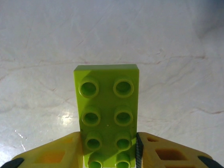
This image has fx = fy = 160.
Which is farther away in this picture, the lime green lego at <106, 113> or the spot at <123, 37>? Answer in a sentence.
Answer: Of the lime green lego at <106, 113> and the spot at <123, 37>, the one sitting further away is the spot at <123, 37>.
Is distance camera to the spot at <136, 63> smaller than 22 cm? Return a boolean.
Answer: True
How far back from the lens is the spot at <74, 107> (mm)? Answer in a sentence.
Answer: Along the camera's viewing axis, the spot at <74, 107> is 141 mm out.
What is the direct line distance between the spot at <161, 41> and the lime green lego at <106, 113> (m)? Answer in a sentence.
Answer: The distance from the spot at <161, 41> to the lime green lego at <106, 113> is 0.079 m.
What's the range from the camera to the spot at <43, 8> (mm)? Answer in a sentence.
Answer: The camera is separated from the spot at <43, 8> by 116 mm.
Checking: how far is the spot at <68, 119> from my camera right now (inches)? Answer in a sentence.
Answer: The spot at <68, 119> has a depth from the camera of 5.7 in.
